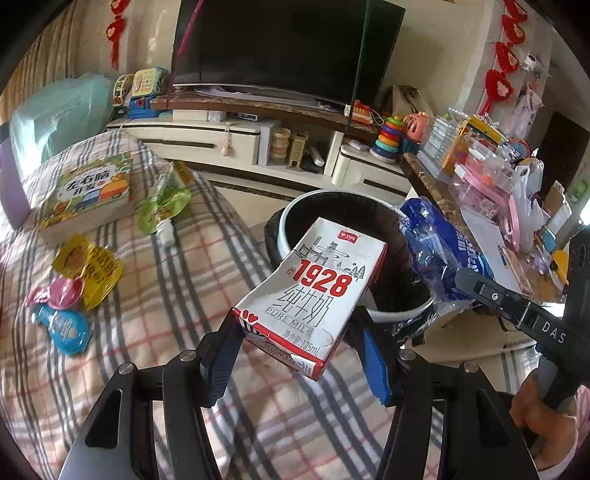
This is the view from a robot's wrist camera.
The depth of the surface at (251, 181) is 46.7 in.
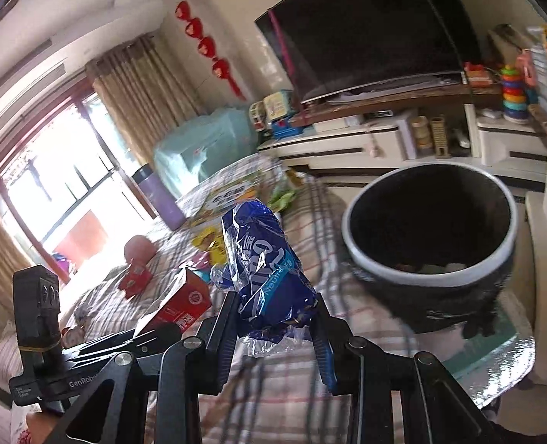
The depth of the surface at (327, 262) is 9.8 in.
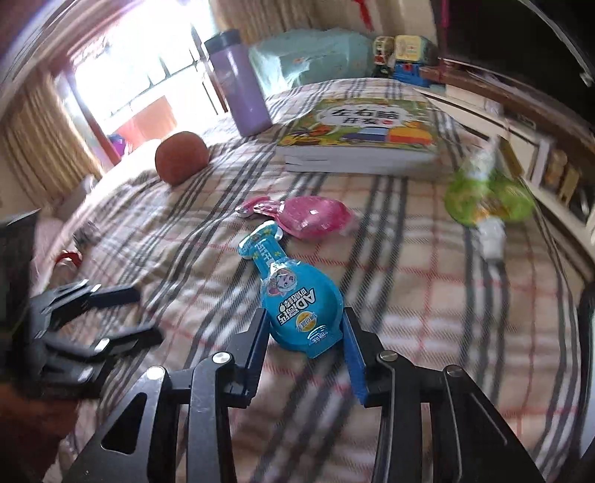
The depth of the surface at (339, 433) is 3.3 in.
